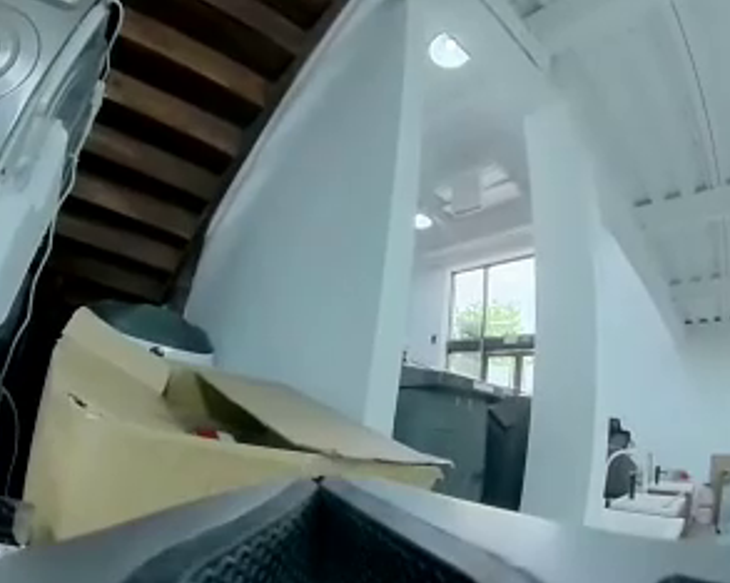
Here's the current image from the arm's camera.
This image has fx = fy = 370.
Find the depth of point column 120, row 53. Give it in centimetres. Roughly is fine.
121 centimetres
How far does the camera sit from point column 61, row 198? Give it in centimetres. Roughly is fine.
76 centimetres
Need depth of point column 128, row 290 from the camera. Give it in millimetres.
1930 millimetres
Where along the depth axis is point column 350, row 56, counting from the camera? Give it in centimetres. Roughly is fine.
148 centimetres
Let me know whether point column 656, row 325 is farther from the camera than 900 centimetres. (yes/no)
No
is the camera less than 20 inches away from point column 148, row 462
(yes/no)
Yes
